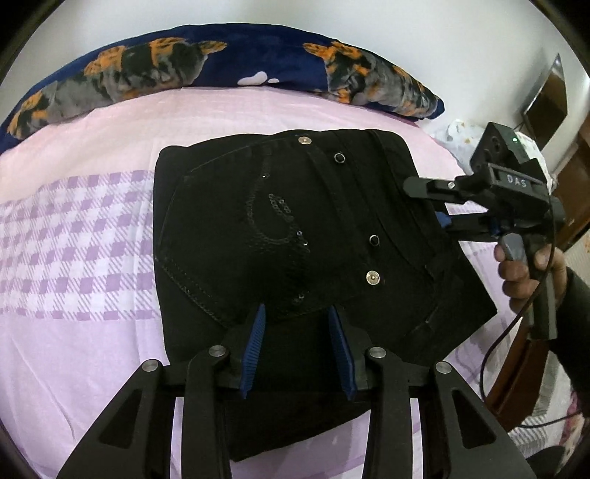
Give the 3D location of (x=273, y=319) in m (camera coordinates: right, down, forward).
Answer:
(-0.013, 0.039, 0.120)

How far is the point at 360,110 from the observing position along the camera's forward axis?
0.39m

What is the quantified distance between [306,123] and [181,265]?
0.857 feet

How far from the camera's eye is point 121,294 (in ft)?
0.36

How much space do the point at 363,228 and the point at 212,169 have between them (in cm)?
11.4

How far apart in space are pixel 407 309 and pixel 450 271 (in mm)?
65

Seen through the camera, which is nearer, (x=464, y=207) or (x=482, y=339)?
(x=482, y=339)

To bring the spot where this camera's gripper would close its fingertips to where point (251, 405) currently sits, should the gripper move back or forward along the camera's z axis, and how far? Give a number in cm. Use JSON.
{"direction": "back", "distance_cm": 3.6}

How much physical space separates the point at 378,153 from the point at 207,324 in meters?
0.18

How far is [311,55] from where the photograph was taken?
0.28 metres

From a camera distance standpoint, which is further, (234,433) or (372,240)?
(372,240)

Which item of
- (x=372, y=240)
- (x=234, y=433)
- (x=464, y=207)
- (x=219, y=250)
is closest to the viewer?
(x=234, y=433)

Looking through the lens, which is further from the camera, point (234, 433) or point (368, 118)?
point (368, 118)

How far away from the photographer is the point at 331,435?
10.1 cm

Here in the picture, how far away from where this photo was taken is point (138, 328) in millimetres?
103

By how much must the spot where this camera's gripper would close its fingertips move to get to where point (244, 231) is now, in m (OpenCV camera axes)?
(-0.031, -0.045, 0.003)

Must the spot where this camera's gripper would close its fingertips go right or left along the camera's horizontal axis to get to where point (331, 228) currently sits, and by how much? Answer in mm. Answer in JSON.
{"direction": "right", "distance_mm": 23}

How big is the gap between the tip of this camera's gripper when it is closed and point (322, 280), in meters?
0.02

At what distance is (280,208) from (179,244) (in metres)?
0.07

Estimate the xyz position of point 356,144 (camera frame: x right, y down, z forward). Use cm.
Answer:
(5.1, -8.9, 17.4)

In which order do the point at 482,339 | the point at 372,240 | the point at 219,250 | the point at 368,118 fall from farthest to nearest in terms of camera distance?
the point at 368,118 > the point at 482,339 > the point at 372,240 > the point at 219,250

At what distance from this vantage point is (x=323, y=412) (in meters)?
0.10

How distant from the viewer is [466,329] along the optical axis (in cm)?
15.1

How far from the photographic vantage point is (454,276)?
16.3 centimetres

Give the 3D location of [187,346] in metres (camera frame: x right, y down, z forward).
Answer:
(-0.058, 0.051, 0.102)

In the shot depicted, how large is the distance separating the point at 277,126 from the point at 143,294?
0.24 meters

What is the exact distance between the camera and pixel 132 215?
0.14m
